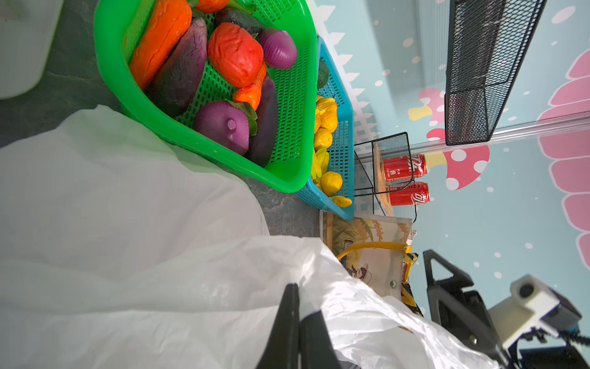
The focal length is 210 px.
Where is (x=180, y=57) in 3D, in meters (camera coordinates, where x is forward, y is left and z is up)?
(0.236, 0.136, 0.129)

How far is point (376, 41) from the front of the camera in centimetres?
48.3

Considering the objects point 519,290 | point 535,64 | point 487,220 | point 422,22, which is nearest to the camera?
point 519,290

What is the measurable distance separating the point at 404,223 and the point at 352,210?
12.1cm

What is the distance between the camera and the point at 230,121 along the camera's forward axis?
247 millimetres

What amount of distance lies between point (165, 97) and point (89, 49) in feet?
0.239

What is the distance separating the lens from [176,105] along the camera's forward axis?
0.229 m

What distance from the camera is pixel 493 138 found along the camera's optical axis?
743mm

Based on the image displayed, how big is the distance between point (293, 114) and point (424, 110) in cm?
53.1

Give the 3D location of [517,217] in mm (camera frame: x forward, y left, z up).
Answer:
(657, -697, -119)

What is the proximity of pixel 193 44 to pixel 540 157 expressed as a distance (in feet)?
3.347

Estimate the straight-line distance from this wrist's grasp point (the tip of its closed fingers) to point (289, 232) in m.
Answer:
0.372

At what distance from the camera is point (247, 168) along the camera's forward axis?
22.3 cm

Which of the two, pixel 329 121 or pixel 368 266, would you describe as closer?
pixel 368 266

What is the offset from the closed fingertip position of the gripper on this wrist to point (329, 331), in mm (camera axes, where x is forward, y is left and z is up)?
(43, -21, -44)

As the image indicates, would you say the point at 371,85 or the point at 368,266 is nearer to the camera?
the point at 368,266

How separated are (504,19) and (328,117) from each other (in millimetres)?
382

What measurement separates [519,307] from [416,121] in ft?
1.955

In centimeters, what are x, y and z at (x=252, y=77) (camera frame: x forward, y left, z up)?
(29.7, 6.7, 13.6)

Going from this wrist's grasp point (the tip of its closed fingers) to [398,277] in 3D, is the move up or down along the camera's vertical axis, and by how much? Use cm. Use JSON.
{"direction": "down", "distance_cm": 13.8}

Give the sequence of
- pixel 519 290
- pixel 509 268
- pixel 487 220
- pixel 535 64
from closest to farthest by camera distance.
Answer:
pixel 519 290 → pixel 535 64 → pixel 509 268 → pixel 487 220

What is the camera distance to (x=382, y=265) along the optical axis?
452 mm

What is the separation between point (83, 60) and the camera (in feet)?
0.637

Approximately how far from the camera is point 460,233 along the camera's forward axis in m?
0.716

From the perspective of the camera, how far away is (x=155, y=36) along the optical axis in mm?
228

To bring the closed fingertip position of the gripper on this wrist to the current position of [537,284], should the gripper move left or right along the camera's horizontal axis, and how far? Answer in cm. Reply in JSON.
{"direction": "right", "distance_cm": 29.4}

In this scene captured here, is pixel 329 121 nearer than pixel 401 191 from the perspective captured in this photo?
Yes
